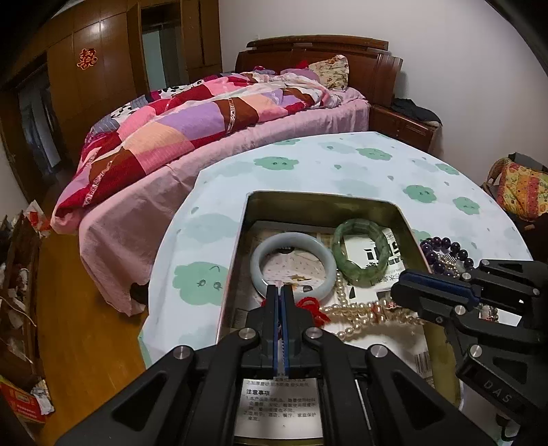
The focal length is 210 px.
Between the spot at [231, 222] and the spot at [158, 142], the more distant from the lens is the spot at [158, 142].
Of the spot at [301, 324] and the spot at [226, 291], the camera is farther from the spot at [226, 291].
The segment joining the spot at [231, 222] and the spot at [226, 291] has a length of 12 centimeters.
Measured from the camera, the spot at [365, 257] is 19 centimeters away.
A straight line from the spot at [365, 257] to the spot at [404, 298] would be 9 centimeters long.
